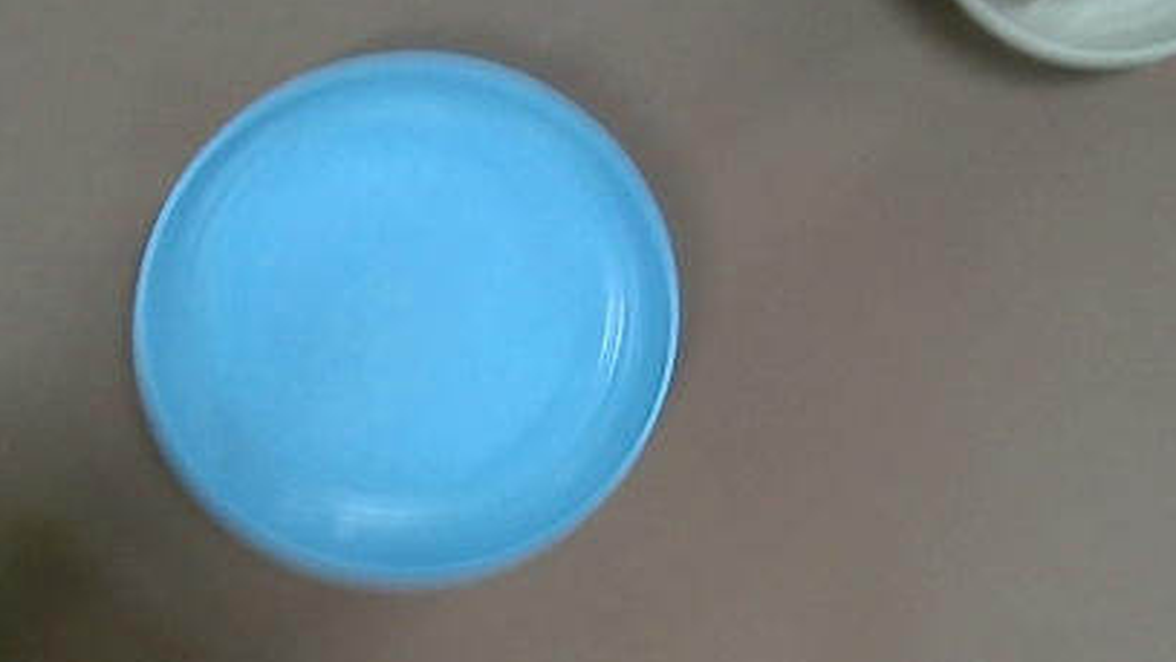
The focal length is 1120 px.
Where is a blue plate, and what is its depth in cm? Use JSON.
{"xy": [405, 310], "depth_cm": 42.6}
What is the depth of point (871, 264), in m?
0.463
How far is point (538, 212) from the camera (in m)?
0.421
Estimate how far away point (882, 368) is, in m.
0.480
